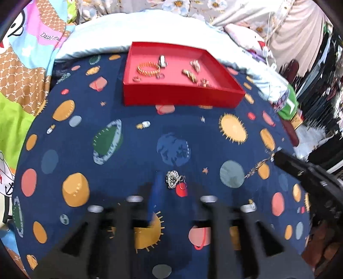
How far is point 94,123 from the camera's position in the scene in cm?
19.0

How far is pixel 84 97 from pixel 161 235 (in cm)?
27.7

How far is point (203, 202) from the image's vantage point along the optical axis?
0.076 meters

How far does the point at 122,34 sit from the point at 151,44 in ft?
0.573

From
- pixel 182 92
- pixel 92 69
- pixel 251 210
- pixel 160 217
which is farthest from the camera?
pixel 92 69

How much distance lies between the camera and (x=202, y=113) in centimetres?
24.6

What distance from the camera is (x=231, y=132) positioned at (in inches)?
9.32

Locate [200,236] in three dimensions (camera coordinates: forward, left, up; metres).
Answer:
(0.135, -0.037, -0.126)

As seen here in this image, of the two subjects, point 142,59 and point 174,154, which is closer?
point 174,154

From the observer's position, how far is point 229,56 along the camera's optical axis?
17.21 inches

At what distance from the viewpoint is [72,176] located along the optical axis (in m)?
0.140

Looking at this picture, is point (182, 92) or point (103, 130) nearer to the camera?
point (103, 130)

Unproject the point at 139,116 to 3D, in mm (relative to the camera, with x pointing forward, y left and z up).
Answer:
(213, 53, 37)

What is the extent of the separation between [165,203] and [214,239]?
11.4 cm

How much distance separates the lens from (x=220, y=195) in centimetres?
17.1

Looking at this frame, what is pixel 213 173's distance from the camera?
7.41 inches

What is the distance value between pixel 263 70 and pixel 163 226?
80.8cm

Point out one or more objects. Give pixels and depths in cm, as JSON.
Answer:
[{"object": "space-print bedsheet", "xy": [120, 120], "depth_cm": 20.3}, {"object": "silver floral earring", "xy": [175, 181], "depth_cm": 17.1}]
